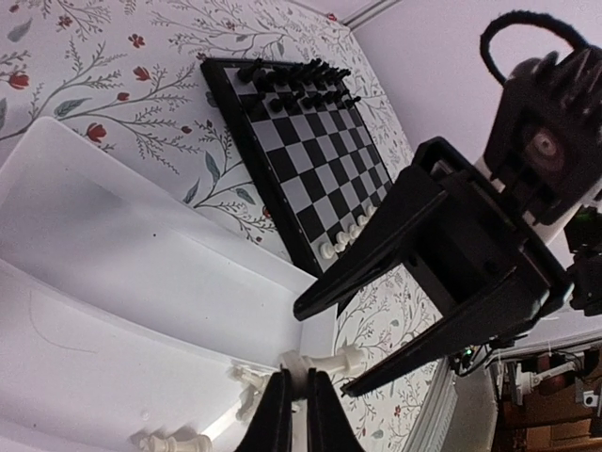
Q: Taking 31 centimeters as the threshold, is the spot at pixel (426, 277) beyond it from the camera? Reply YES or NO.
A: NO
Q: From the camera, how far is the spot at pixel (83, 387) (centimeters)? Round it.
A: About 14 centimeters
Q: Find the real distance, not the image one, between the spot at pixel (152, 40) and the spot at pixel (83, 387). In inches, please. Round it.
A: About 11 inches
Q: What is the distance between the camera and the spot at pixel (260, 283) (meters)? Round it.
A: About 0.26 meters
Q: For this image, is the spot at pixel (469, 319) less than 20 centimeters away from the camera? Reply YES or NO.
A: YES
